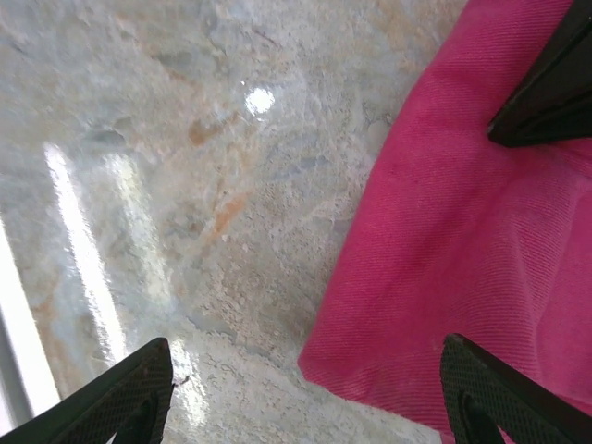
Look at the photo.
**Question:** The spot at (259, 285) is how far from the spot at (489, 371)?
Options: 0.124 m | 0.032 m | 0.079 m | 0.050 m
**Answer:** 0.124 m

**Question:** Seen from the camera, which is farther off, the spot at (259, 285) or the spot at (540, 307)?
Options: the spot at (540, 307) | the spot at (259, 285)
**Answer:** the spot at (259, 285)

**Question:** Need to know how much deeper the spot at (208, 80) is than the spot at (347, 339). (Unit: m)
**Answer:** 0.026 m.

**Question:** If you measured from the camera, would the spot at (328, 169) or the spot at (489, 371) be closer?
Options: the spot at (328, 169) | the spot at (489, 371)
**Answer:** the spot at (489, 371)

**Question:** Less than 0.1 m from the camera: is that where the spot at (376, 331) is?
Options: Yes | No
**Answer:** No

**Question:** distance from the spot at (328, 169) to the spot at (208, 80)?
Options: 0.146 m | 0.075 m | 0.038 m
**Answer:** 0.075 m

**Question:** what's the real distance the spot at (376, 331) to the spot at (540, 307)
Options: 0.063 m | 0.036 m
**Answer:** 0.063 m

